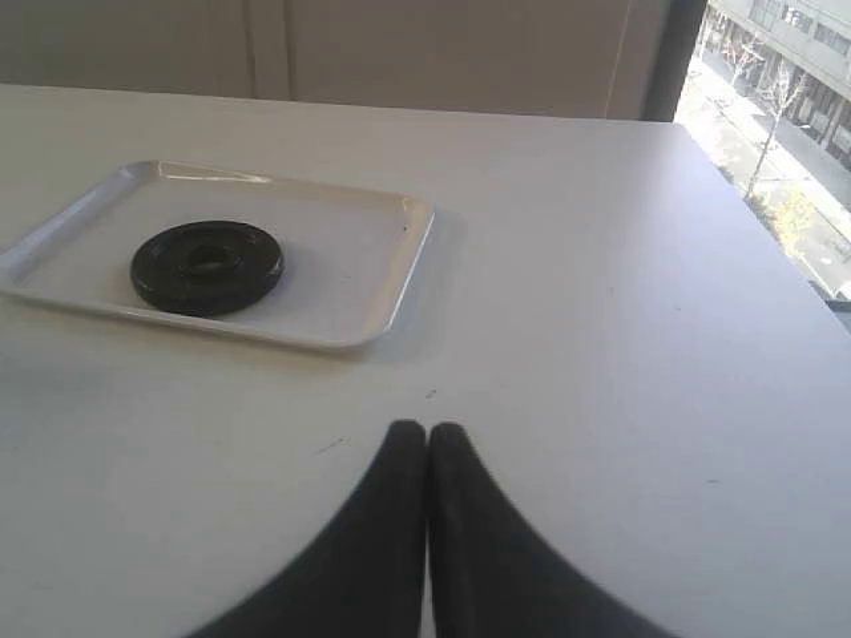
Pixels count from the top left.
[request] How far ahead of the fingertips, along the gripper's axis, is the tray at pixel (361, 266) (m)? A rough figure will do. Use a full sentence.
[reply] Depth-wise, along the approach, the tray at pixel (361, 266) lies in front of the fingers by 0.31 metres.
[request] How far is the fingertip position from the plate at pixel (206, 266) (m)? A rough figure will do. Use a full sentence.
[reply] The distance from the fingertips to the plate at pixel (206, 266) is 0.32 metres.
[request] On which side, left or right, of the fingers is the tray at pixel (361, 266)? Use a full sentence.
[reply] The lateral correction needed for the tray at pixel (361, 266) is to the left.
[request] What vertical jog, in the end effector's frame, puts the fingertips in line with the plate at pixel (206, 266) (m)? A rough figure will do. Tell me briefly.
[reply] It's 0.06 metres down in the gripper's frame.
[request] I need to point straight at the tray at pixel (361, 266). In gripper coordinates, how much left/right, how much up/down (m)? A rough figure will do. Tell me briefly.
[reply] Move 0.04 metres left and 0.06 metres down.
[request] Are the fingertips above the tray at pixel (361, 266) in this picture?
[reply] No.
